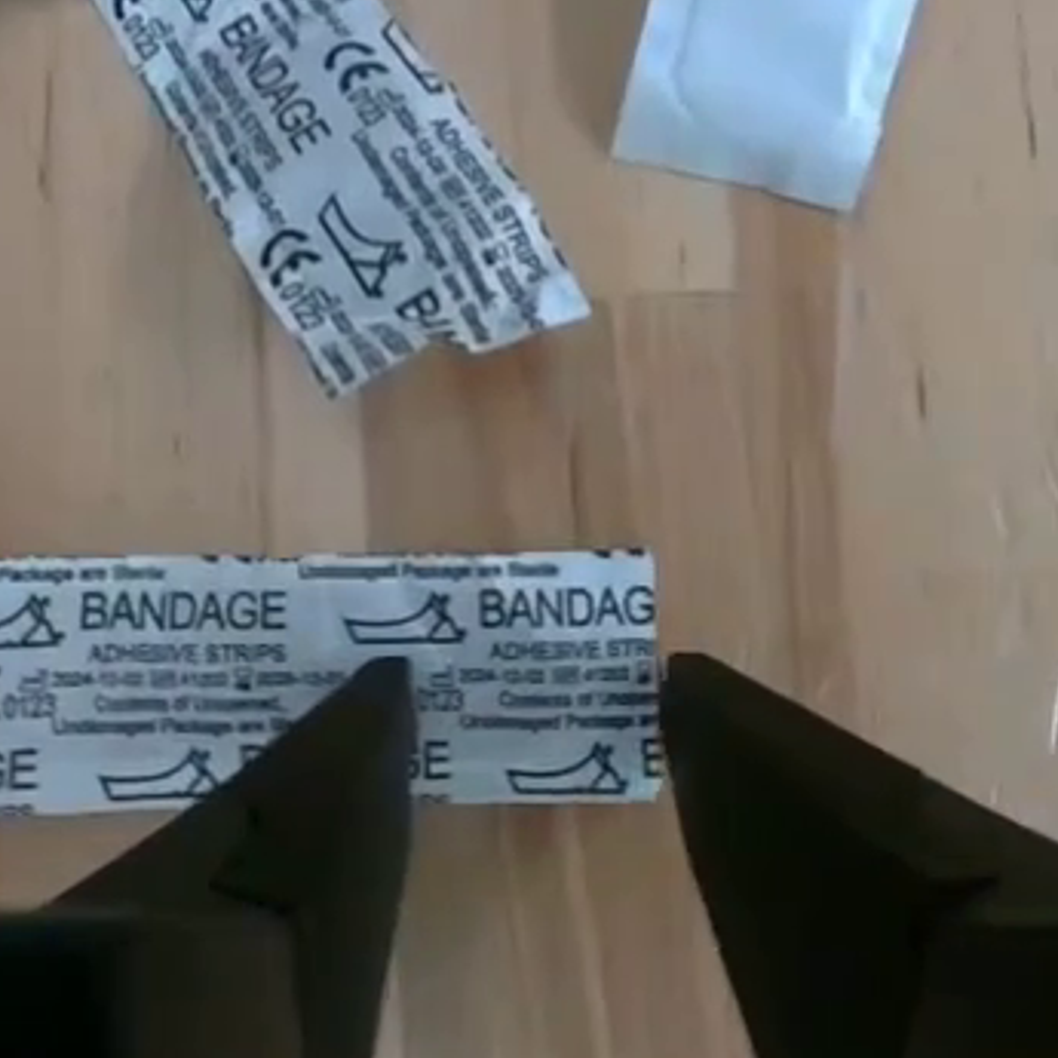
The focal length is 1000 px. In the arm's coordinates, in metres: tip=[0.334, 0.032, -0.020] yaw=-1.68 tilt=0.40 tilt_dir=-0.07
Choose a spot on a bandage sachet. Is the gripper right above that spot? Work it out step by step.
Bandage sachet: pixel (240, 716)
Spot straight below the gripper: (553, 689)
Offset right in the picture ≈ -0.031 m
Offset up in the picture ≈ 0.000 m
Picture right, in the arm's axes = (cos(yaw), sin(yaw)) = (cos(-1.68), sin(-1.68)) = (-0.109, -0.994)
Picture up, in the arm's axes = (-sin(yaw), cos(yaw)) = (0.994, -0.109)
Move = offset right · picture right + offset up · picture up = -0.031 · (-0.109, -0.994) + 0.000 · (0.994, -0.109) = (0.003, 0.031) m
New position = tip + move = (0.334, 0.032) + (0.003, 0.031) = (0.337, 0.063) m
Length of the move = √(0.003² + 0.031²) = 0.031 m
Lined up (within 0.02 m)? 0.031 ≥ 0.02, so no
